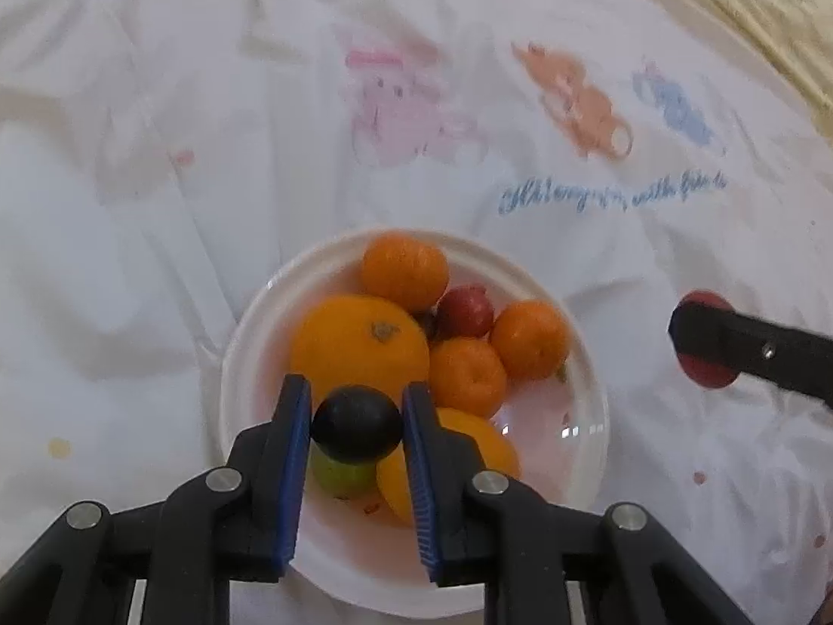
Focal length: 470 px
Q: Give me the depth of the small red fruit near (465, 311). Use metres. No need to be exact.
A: 0.23 metres.
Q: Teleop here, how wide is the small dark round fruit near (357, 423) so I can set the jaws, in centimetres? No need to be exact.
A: 2 centimetres.
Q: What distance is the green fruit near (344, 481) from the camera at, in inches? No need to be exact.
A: 7 inches.
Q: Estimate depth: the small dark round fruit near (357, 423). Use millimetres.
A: 112 millimetres.
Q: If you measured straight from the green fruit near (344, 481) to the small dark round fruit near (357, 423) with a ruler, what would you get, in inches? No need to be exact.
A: 4 inches.
